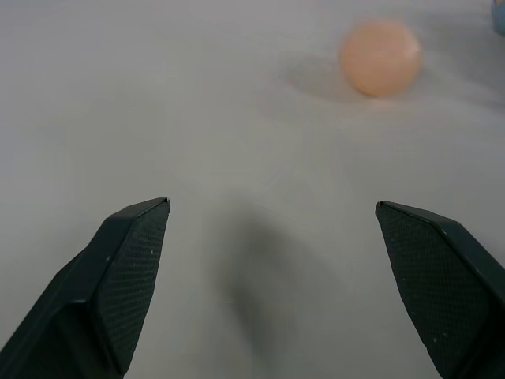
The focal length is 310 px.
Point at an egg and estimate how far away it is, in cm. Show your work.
Position in the image: (379, 56)
Endpoints: (338, 58), (421, 58)
Apparent size = 421 - 338 = 83 px
Physical size: about 4.7 cm
Depth = focal length * physical size / apparent size = 310 * 4.7 / 83 = 17.6 cm
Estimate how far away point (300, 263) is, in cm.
12.3
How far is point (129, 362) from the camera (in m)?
0.071
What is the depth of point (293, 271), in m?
0.122
